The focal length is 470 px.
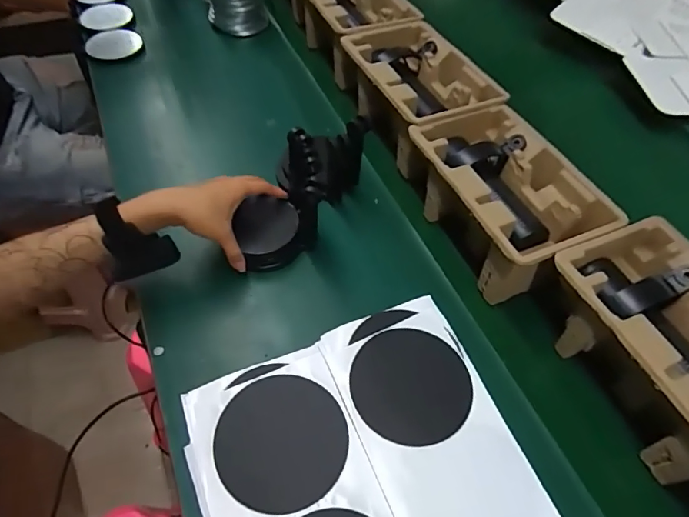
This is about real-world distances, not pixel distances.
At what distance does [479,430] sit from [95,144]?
2.892 ft

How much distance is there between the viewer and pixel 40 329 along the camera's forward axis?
1.173m

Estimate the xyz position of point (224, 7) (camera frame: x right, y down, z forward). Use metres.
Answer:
(-0.214, -0.445, 0.821)

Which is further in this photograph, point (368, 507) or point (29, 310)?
point (29, 310)

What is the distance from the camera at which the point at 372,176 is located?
0.630m

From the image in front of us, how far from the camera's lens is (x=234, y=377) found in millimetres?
363

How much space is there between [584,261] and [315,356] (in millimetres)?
304

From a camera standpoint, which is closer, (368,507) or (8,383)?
(368,507)

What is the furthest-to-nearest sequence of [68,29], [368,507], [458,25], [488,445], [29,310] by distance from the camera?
[458,25] → [29,310] → [68,29] → [488,445] → [368,507]

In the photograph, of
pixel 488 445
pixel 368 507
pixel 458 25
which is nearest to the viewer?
pixel 368 507

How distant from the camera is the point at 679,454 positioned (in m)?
0.414

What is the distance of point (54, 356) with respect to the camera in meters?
1.189

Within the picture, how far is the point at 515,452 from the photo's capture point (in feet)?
1.130

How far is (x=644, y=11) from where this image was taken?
0.913 meters

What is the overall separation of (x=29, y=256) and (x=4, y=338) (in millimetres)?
949

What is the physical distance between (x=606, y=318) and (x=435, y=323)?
6.29 inches

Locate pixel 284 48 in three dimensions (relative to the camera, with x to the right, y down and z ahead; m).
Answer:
(-0.106, -0.370, 0.818)

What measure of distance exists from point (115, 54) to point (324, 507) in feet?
2.650

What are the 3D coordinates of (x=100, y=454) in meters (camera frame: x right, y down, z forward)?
(-0.571, 0.457, 1.062)

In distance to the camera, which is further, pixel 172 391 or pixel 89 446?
pixel 89 446

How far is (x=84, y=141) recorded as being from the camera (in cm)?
89.2

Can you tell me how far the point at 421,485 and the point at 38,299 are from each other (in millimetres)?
1132

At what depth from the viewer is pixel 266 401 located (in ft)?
1.151
